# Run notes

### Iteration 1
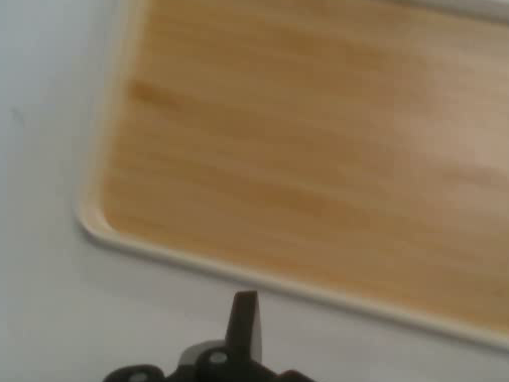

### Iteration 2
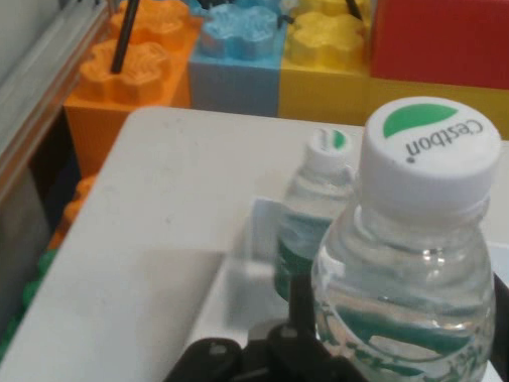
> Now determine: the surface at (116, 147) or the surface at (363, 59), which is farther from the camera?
surface at (363, 59)
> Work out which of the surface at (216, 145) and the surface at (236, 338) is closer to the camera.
surface at (236, 338)
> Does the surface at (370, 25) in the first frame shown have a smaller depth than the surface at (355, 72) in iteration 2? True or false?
true
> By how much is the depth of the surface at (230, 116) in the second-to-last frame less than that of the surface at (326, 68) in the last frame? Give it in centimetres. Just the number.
62.5
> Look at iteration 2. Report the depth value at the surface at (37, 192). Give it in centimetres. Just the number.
106.4
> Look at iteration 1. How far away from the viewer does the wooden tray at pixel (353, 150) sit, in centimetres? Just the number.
36.7
